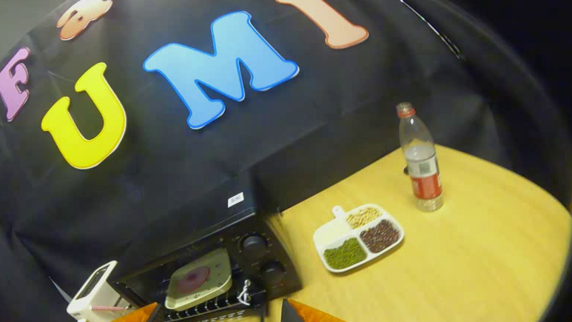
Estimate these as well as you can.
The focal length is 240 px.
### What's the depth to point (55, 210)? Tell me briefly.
Depth: 50.2 cm.

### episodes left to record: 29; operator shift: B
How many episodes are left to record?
29 episodes

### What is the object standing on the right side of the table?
A clear plastic bottle with a red cap

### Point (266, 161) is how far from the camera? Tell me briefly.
About 59.2 cm.

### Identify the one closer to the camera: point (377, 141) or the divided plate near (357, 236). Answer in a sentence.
The divided plate near (357, 236) sits closer.

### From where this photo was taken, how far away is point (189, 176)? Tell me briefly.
56.9 cm or so.

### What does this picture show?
A tilted wide-angle view of a light wooden table with a plastic bottle, a white divided tray of beans or grains and a black oven-like appliance, in front of a black backdrop with colourful letters.

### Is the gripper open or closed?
It looks open, with a gap between the two orange tips at the bottom edge.

